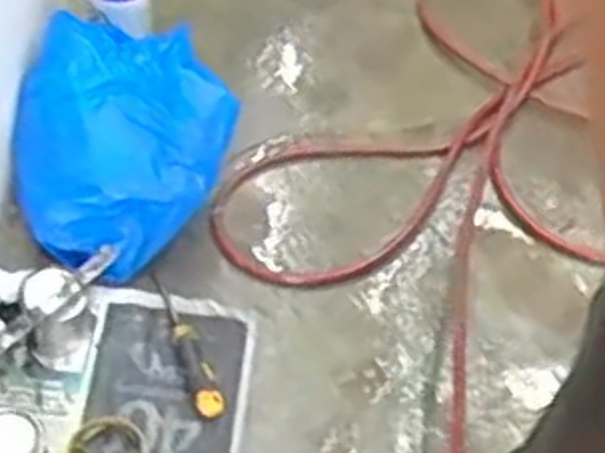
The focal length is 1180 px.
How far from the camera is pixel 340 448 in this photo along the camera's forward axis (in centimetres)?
127.3

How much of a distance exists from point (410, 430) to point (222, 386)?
211 mm

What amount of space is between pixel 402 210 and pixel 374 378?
10.65 inches

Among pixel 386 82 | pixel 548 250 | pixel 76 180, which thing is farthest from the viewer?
pixel 386 82

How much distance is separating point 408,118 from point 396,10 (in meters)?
0.216

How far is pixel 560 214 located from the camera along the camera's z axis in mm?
1486

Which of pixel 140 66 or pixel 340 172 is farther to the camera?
pixel 340 172

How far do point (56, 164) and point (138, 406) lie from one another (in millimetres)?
278

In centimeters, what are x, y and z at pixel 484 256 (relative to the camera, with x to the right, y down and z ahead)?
(21.8, 3.6, 142.4)

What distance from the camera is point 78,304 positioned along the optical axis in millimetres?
1298

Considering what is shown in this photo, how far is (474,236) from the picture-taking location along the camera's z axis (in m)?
1.438

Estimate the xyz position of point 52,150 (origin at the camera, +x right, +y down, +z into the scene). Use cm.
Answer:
(-27.4, -8.3, 128.3)

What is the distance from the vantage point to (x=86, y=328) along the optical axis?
4.306 feet

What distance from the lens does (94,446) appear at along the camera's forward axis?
1.237 m

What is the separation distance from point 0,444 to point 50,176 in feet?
1.039

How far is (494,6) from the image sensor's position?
5.720ft

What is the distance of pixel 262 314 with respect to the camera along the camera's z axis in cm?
136.2

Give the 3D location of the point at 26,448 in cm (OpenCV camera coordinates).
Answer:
(-25.7, 20.7, 108.8)

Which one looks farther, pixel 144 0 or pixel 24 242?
pixel 144 0

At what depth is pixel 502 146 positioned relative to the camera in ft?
5.004

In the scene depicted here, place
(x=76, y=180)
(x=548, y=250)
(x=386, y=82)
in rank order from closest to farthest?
(x=76, y=180)
(x=548, y=250)
(x=386, y=82)

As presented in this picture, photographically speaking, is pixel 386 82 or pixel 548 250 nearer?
pixel 548 250

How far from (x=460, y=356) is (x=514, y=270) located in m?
0.147
